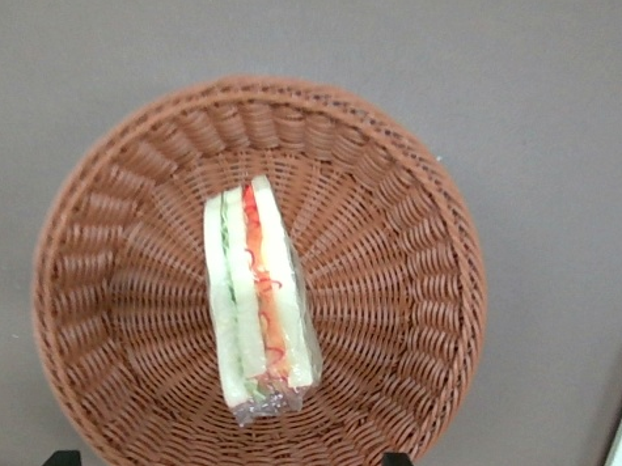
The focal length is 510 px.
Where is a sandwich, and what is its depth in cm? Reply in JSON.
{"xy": [258, 299], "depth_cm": 28.0}
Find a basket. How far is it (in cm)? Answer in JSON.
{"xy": [111, 237], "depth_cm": 35.7}
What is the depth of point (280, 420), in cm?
38.0
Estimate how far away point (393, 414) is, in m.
0.357
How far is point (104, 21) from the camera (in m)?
0.352
